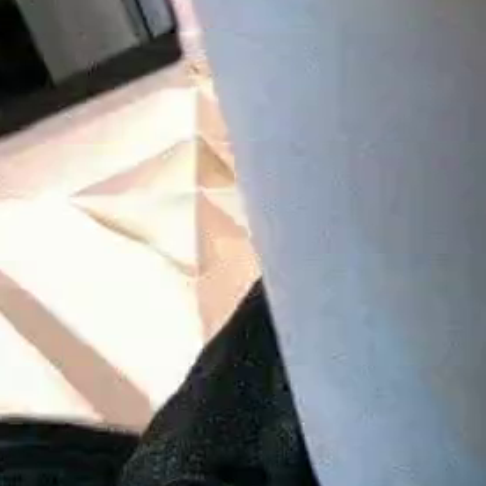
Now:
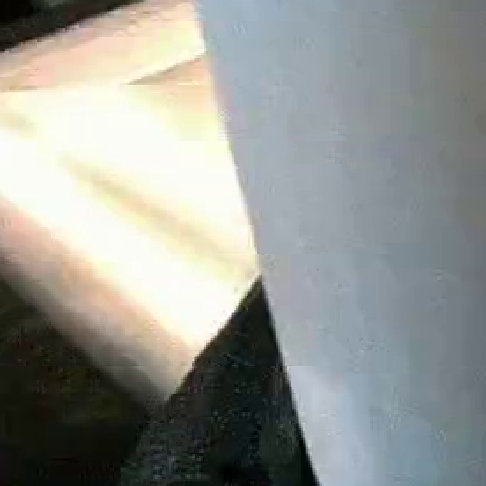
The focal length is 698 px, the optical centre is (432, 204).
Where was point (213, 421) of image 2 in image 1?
on the gripper
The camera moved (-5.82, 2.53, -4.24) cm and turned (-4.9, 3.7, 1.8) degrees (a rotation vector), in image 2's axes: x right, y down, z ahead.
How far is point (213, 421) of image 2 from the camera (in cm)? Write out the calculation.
Match in image 1: it moves with the camera, so can't triangulate
Depth by eye ≈ 7.5 cm
